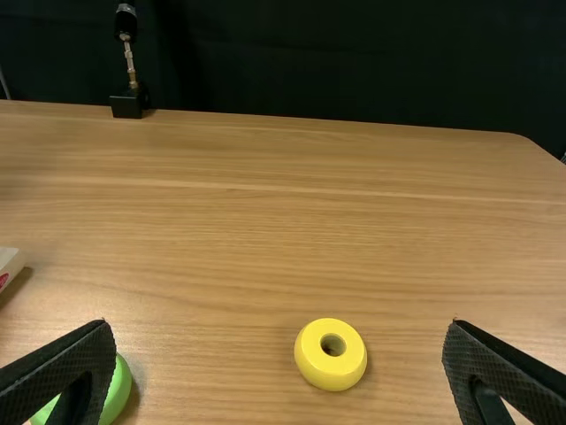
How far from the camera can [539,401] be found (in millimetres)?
61

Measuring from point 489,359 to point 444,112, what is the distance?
2.374 ft

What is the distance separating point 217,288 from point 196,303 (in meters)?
0.02

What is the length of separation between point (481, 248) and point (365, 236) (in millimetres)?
121

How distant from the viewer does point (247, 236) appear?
344 millimetres

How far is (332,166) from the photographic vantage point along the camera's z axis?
1.547 ft

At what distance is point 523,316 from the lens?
28.7 cm

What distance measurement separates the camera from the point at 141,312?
26.4cm

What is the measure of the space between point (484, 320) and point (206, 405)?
22.8 cm

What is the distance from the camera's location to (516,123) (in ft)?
2.28

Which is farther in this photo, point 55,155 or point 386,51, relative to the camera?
point 386,51

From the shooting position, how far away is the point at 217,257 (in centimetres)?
31.8

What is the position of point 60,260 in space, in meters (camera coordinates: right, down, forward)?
(-0.191, 0.041, 0.300)

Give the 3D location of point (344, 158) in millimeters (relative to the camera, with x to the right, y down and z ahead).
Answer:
(96, -80, 494)

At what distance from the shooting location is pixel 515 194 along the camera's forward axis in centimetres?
44.8

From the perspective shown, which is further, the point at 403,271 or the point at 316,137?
the point at 316,137

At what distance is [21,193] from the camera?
37.4cm

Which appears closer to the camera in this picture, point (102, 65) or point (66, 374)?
point (66, 374)

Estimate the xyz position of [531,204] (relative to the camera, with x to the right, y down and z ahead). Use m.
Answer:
(0.321, -0.011, 0.429)

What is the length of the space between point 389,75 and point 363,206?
38.3 cm

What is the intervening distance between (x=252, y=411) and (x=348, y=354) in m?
0.07

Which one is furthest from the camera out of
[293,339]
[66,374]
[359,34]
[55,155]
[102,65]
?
[102,65]

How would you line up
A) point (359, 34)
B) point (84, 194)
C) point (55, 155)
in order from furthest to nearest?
point (359, 34), point (55, 155), point (84, 194)
